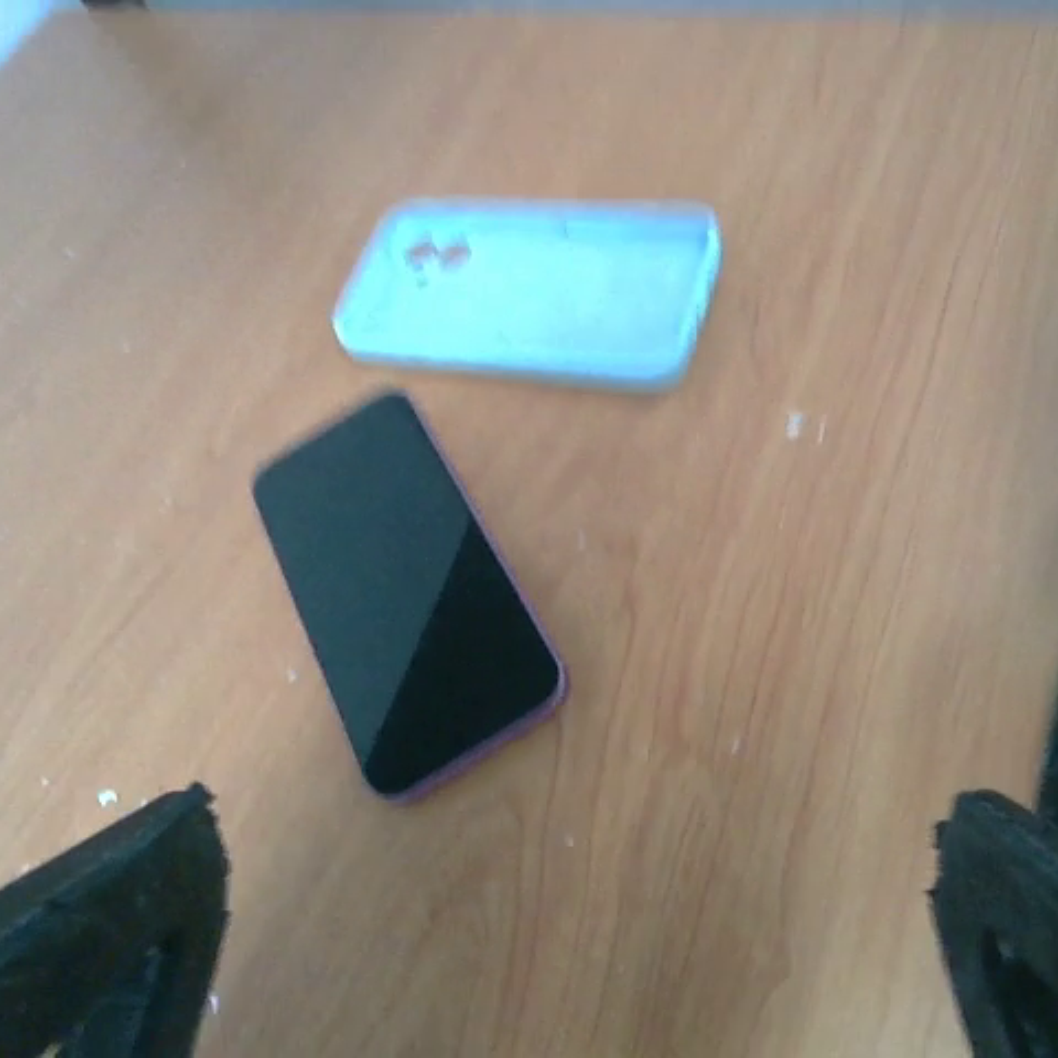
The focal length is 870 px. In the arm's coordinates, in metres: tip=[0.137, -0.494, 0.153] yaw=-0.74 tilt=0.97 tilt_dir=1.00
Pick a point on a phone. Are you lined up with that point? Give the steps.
Phone: at (437, 662)
Going straight down, the gripper lands at: (721, 945)
Offset right in the image: about -0.082 m
Offset up in the image: about 0.082 m
Image right, in the arm's axes = (cos(yaw), sin(yaw)) = (cos(-0.74), sin(-0.74)) = (0.738, -0.674)
Image up, in the arm's axes = (-sin(yaw), cos(yaw)) = (0.674, 0.738)
Move = offset right * image right + offset up * image up = -0.082 * (0.738, -0.674) + 0.082 * (0.674, 0.738) = (-0.005, 0.116) m
Target = tip + move = (0.137, -0.494) + (-0.005, 0.116) = (0.132, -0.378) m
Distance to move = sqrt((-0.005)^2 + 0.116^2) = 0.116 m
Lined up (within 0.02 m)? 0.116 >= 0.02, so no
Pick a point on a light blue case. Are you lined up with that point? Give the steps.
Light blue case: at (560, 292)
Going straight down, the gripper lands at: (721, 945)
Offset right in the image: about -0.043 m
Offset up in the image: about 0.231 m
Image right, in the arm's axes = (cos(yaw), sin(yaw)) = (cos(-0.74), sin(-0.74)) = (0.738, -0.674)
Image up, in the arm's axes = (-sin(yaw), cos(yaw)) = (0.674, 0.738)
Move = offset right * image right + offset up * image up = -0.043 * (0.738, -0.674) + 0.231 * (0.674, 0.738) = (0.124, 0.199) m
Target = tip + move = (0.137, -0.494) + (0.124, 0.199) = (0.261, -0.295) m
Distance to move = sqrt(0.124^2 + 0.199^2) = 0.234 m
Lined up (within 0.02 m)? 0.234 >= 0.02, so no
